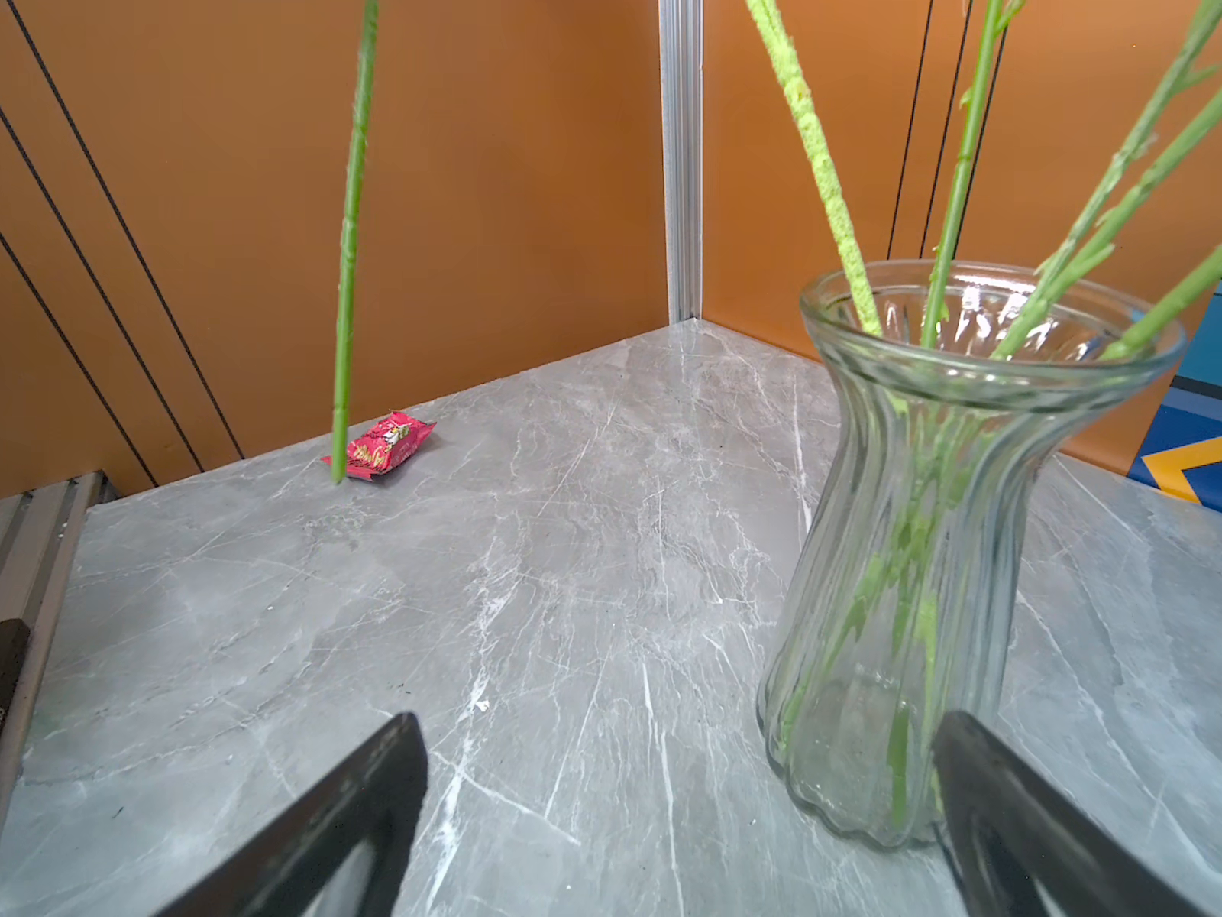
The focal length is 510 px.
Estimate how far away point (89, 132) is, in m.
0.419
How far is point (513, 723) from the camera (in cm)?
27.8
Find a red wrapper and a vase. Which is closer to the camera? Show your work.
Red wrapper: at (388, 444), depth ≈ 48.2 cm
Vase: at (897, 609), depth ≈ 17.5 cm
Compare the depths: 17.5 < 48.2
Answer: vase
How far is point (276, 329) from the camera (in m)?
0.544
